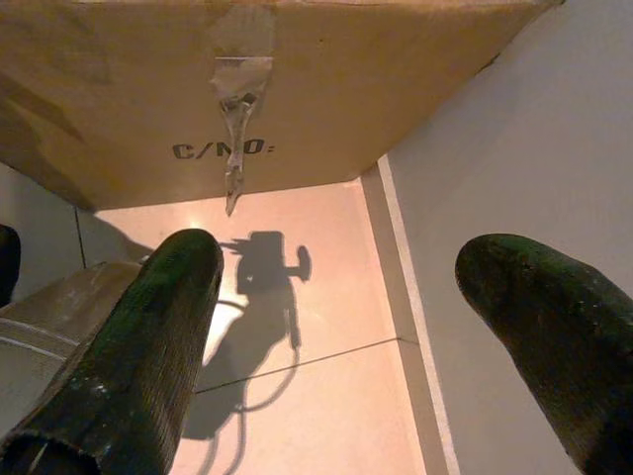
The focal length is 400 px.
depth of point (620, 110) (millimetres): 298
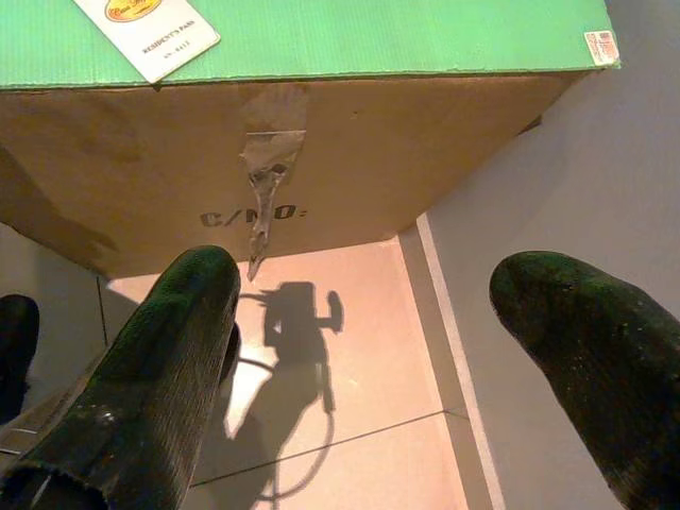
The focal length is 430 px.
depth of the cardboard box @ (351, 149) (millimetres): 372
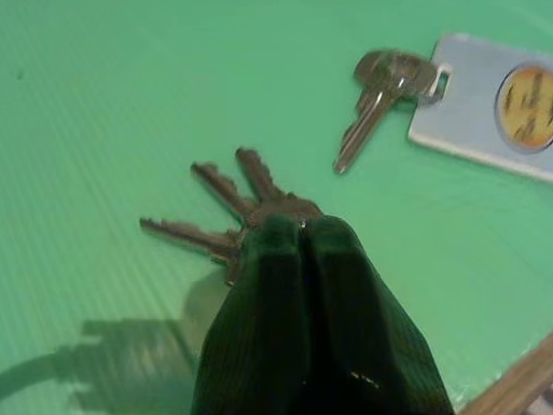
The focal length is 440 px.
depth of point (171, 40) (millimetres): 178
